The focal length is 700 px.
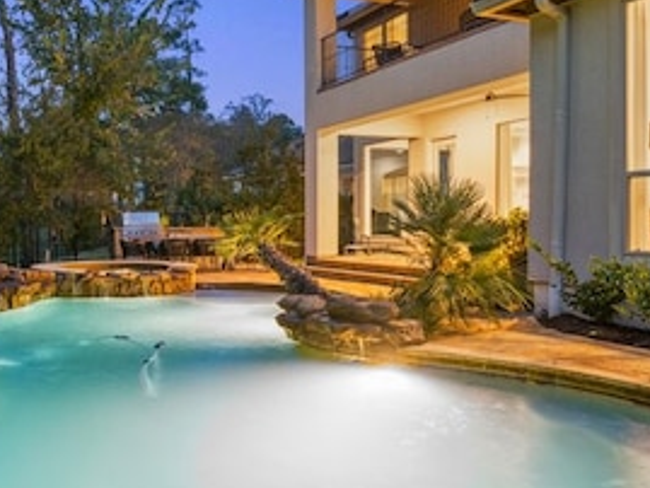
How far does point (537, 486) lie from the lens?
4.24 meters

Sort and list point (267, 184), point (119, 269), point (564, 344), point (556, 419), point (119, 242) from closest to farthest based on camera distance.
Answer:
1. point (556, 419)
2. point (564, 344)
3. point (119, 269)
4. point (119, 242)
5. point (267, 184)

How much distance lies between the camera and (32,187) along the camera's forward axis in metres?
13.2

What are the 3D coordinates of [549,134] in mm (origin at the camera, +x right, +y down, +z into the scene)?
(2221, -1152, 8076)

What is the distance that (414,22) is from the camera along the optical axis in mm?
14098

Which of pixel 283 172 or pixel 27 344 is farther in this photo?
pixel 283 172

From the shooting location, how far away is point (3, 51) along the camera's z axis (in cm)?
1503

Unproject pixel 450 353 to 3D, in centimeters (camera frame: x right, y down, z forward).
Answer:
(100, 95, 641)

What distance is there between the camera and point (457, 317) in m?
7.41

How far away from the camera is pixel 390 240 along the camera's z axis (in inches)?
541

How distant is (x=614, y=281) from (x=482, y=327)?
121cm

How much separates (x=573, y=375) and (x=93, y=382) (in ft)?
12.8

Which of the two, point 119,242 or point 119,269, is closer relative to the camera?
point 119,269

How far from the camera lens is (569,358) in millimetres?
6113

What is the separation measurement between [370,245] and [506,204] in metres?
2.57

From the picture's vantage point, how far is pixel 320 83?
13374 millimetres

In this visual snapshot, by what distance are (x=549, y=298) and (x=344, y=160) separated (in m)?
14.0

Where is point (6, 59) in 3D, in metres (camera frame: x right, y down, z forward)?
(-7.32, -4.30, 14.83)

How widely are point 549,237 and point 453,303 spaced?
4.54 feet

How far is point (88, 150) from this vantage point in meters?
13.7

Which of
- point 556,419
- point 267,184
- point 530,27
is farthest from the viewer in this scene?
point 267,184

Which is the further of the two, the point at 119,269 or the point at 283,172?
the point at 283,172

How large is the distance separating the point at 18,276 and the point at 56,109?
457cm
